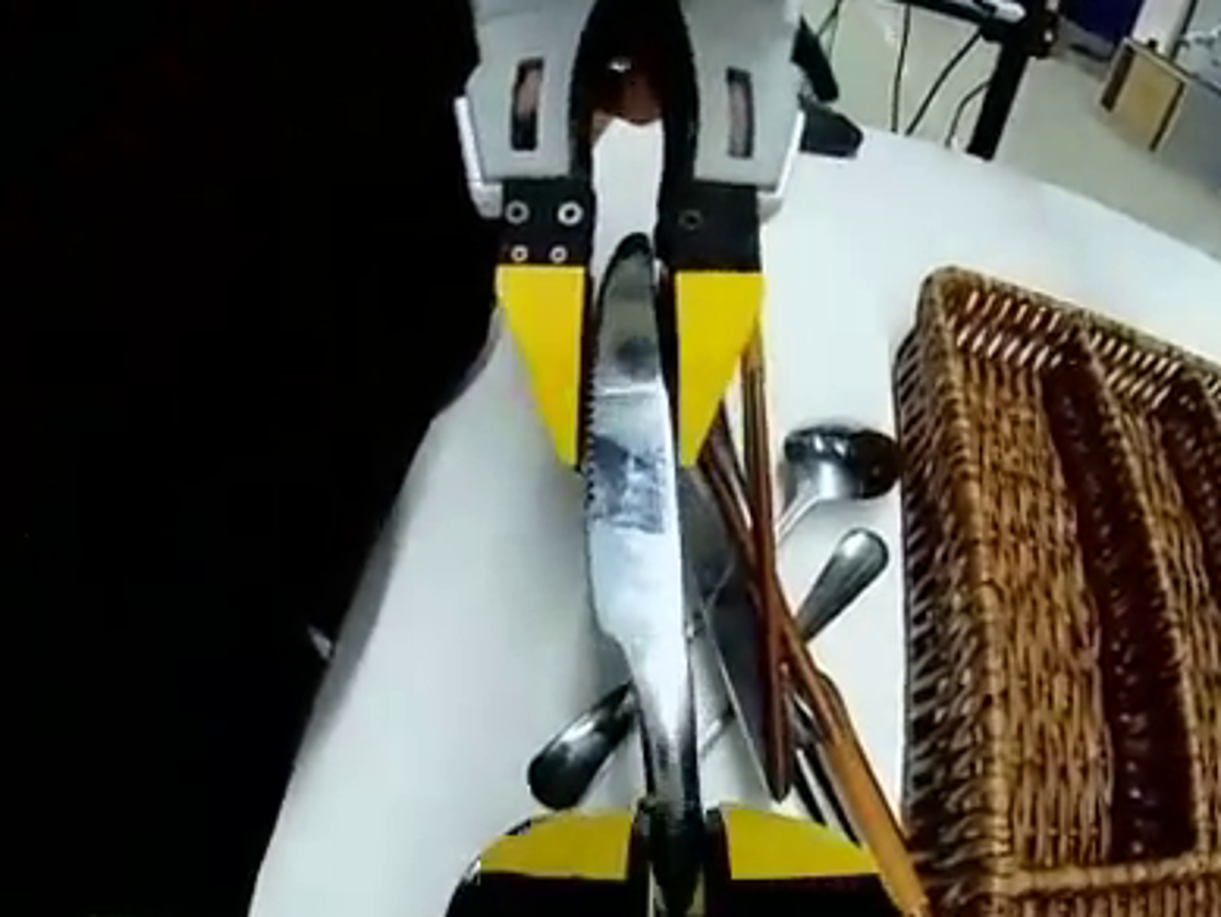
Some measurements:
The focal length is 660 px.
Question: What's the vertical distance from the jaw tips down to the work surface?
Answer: about 6.9 centimeters

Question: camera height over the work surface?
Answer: about 20.4 centimeters

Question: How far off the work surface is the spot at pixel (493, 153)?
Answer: about 14.0 centimeters

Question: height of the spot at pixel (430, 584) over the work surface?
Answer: about 0.0 centimeters

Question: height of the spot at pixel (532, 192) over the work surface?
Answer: about 13.3 centimeters

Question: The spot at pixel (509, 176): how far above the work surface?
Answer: about 13.6 centimeters

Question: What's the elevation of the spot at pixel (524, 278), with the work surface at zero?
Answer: about 12.0 centimeters

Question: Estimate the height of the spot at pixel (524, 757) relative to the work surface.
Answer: about 0.0 centimeters

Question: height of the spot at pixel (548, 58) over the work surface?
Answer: about 15.8 centimeters

